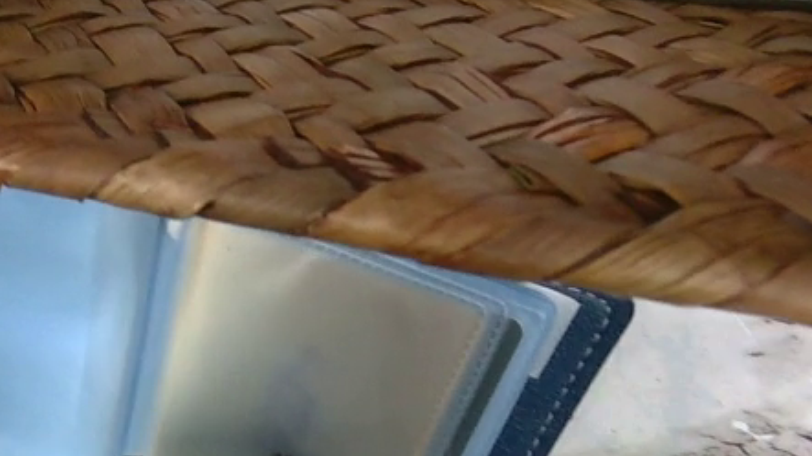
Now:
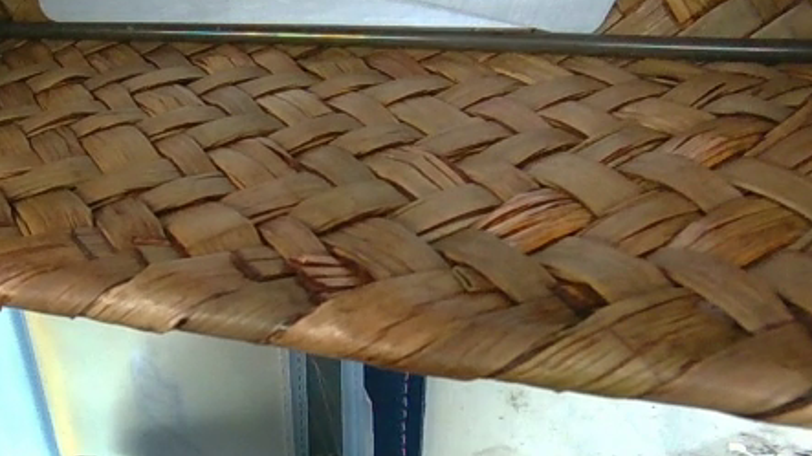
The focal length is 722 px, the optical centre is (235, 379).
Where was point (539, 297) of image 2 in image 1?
[605, 202]
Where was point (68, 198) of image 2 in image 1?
[79, 83]
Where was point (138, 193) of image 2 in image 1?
[156, 84]
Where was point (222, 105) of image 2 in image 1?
[244, 15]
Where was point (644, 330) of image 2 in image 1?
[728, 233]
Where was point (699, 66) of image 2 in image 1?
[744, 13]
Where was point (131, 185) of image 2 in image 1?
[148, 77]
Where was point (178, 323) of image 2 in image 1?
[203, 207]
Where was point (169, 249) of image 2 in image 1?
[192, 136]
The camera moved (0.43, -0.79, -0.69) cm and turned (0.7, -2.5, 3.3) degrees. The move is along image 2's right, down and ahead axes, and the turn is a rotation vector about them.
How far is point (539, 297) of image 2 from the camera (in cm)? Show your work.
Same point in image 1: (605, 202)
Lens distortion: small
Without the rotation = (605, 202) rotated by (-0.7, 2.5, -3.3) degrees = (634, 185)
Shift in y = 185 - 297 = -112 px
Pixels from centre = 185 - 379 = -194 px
Depth = (focal length × move down - pixels from centre × move ahead) / shift = (722 × (-0.79) - (-194) × (-0.69)) / (-112) = (-570.38 - 133.86) / (-112) = -704.24 / (-112) = 6.3 cm
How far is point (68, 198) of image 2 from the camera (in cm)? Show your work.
Same point in image 1: (79, 83)
Lens distortion: small
Without the rotation = (79, 83) rotated by (-0.7, 2.5, -3.3) degrees = (96, 104)
Shift in y = 104 - 198 = -94 px
Pixels from centre = 104 - 379 = -275 px
Depth = (focal length × move down - pixels from centre × move ahead) / shift = (722 × (-0.79) - (-275) × (-0.69)) / (-94) = (-570.38 - 189.75) / (-94) = -760.13 / (-94) = 8.1 cm
